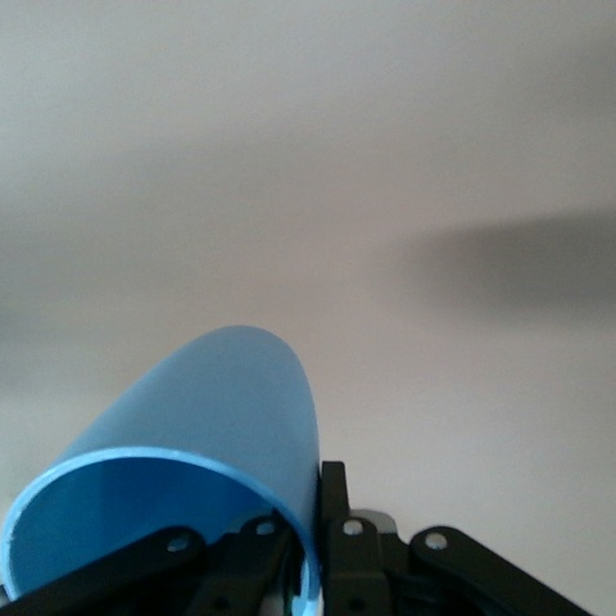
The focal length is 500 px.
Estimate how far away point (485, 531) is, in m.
0.486
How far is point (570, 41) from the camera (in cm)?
24.9
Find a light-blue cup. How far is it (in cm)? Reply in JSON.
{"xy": [205, 448], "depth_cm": 11.6}
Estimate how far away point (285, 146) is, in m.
0.331
